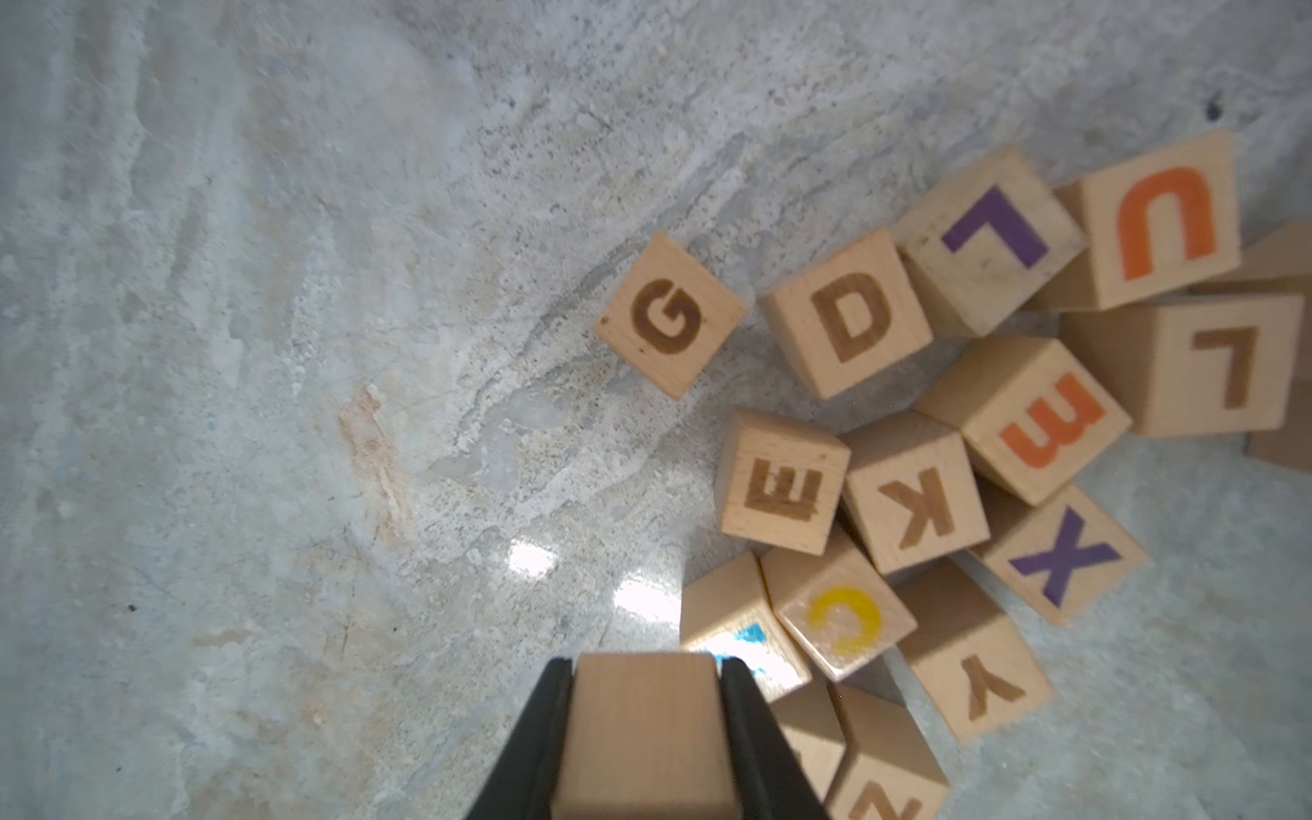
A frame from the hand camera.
**the wooden block at (672, 314), width
(in millimetres)**
29 mm.

**please estimate depth for the light-wood letter block at (991, 234)
(in millimetres)**
107 mm.

